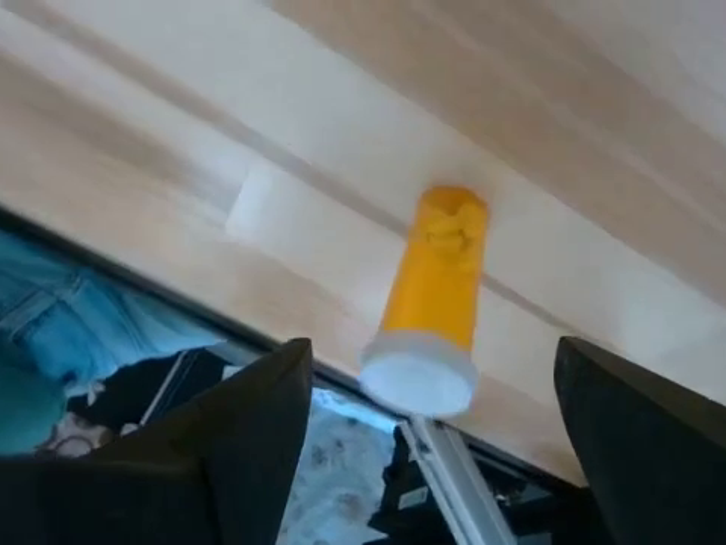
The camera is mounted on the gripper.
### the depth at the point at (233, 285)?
~206mm

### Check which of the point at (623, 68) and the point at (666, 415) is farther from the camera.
The point at (623, 68)

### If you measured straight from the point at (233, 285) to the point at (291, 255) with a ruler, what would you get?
~38mm

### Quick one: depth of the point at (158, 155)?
~158mm

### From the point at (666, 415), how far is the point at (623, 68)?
~75mm

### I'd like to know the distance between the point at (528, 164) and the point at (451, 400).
~65mm

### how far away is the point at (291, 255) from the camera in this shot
~182mm

